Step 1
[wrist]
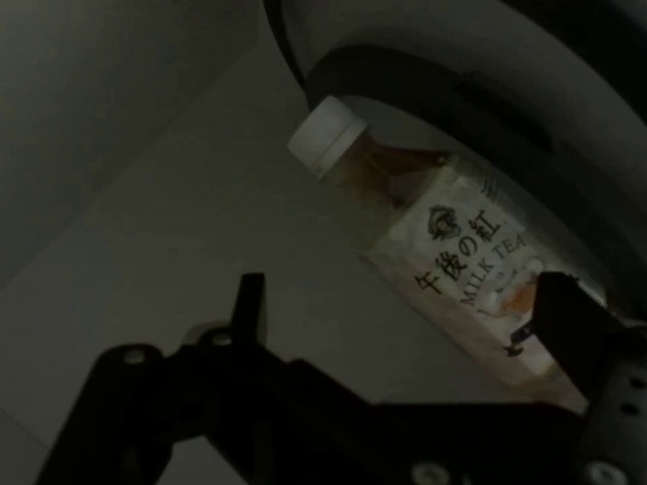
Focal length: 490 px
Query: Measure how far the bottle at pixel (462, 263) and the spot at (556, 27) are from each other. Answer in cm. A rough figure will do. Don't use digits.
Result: eight centimetres
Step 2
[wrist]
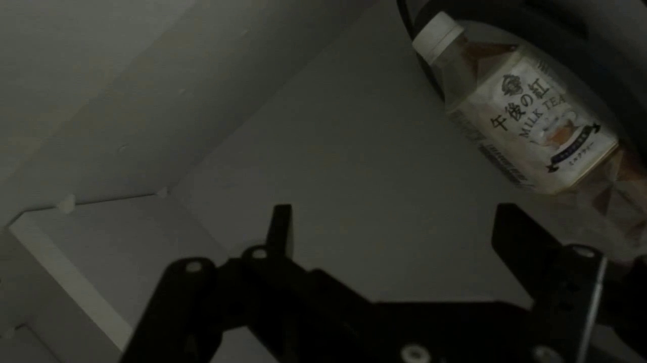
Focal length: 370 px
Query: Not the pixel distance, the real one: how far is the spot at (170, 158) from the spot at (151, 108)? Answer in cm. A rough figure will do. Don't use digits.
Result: twelve centimetres
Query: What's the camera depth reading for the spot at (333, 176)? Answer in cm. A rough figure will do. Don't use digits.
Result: forty-six centimetres
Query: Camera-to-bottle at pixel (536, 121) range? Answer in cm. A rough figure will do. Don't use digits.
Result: twenty-three centimetres
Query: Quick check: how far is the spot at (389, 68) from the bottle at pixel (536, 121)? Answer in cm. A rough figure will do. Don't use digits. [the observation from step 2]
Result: twenty-four centimetres
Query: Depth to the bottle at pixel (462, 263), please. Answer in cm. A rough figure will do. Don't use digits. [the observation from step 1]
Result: nineteen centimetres
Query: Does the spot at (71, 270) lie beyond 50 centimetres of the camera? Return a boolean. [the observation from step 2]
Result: false
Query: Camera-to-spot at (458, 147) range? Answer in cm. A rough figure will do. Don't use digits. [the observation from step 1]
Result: twenty-three centimetres
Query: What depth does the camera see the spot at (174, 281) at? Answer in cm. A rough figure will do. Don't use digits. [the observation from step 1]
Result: thirty-nine centimetres
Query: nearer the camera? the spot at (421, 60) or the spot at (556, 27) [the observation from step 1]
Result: the spot at (556, 27)
